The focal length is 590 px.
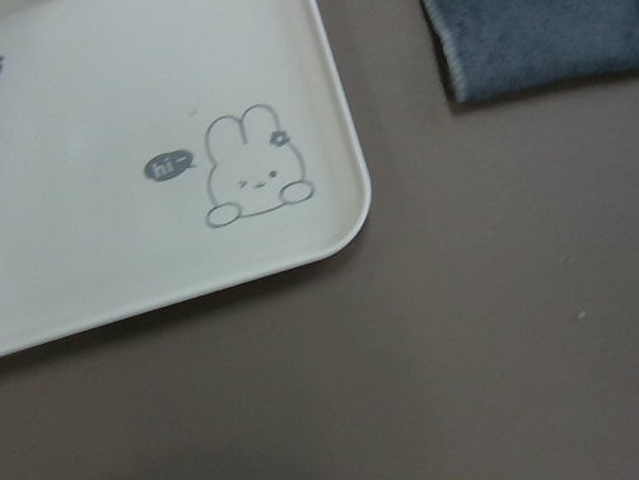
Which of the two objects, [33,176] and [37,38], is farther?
[37,38]

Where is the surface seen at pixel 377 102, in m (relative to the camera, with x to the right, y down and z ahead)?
(0.032, -0.077, 0.327)

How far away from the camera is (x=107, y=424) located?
0.991 ft

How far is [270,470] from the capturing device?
286 millimetres

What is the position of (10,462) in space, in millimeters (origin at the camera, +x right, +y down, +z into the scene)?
(-156, 113, 304)

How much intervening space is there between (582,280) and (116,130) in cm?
26.6

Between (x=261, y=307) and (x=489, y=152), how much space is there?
14.6 centimetres

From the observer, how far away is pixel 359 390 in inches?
11.40

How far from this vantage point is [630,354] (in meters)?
0.277

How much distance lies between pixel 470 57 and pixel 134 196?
0.650 ft

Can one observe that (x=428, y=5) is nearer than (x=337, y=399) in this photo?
No

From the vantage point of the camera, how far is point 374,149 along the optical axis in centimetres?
32.0

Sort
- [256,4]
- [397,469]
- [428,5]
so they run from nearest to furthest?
[397,469] < [428,5] < [256,4]

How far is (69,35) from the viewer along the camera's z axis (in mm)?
363

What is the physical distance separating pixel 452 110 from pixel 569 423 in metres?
0.171

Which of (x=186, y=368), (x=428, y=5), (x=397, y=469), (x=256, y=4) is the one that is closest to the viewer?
(x=397, y=469)

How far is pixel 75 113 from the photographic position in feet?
1.144

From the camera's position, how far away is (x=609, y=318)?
0.282m

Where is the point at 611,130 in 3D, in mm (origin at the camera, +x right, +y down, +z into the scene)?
(155, -58, 306)

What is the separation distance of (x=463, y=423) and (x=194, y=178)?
0.191m

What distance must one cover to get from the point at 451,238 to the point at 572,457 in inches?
4.66

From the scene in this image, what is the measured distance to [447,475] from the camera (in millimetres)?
274

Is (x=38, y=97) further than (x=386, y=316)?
Yes
